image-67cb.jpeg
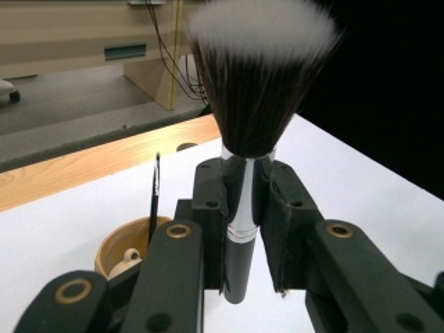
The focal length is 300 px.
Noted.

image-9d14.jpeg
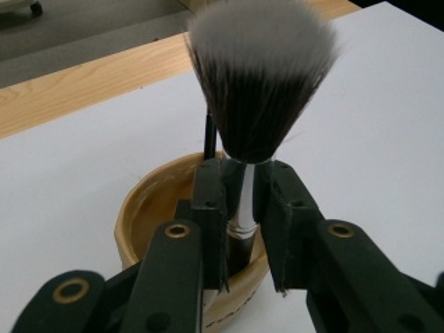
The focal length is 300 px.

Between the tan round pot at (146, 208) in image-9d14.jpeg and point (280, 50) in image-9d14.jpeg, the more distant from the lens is the tan round pot at (146, 208) in image-9d14.jpeg.
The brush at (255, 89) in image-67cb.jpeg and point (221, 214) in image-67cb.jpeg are 3.2 cm apart.
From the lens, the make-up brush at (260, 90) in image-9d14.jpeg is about 6.4 cm away.
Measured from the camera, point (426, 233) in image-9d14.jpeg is 22.5 cm away.
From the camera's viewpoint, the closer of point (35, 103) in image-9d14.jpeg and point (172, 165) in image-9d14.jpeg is point (172, 165) in image-9d14.jpeg.
